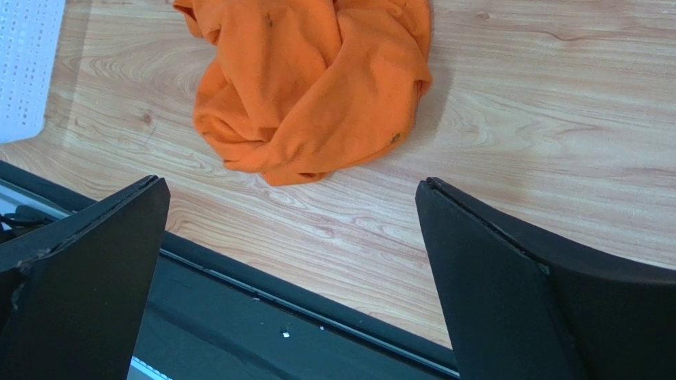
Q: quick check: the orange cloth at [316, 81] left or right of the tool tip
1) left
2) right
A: 2
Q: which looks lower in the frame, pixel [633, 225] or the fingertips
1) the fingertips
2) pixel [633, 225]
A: 2
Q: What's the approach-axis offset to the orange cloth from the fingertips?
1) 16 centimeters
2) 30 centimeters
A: 1
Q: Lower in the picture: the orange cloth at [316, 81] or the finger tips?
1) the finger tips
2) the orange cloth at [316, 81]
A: 1
